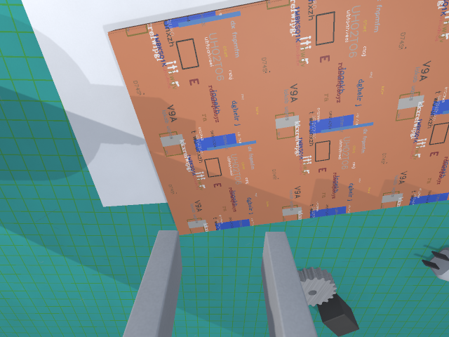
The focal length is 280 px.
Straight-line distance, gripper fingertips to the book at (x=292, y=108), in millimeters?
105 mm

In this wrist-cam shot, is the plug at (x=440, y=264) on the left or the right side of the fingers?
right

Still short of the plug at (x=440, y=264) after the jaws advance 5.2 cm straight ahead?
yes

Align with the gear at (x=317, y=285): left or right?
right

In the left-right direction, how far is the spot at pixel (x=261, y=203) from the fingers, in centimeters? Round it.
3 cm right

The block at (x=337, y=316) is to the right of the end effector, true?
yes

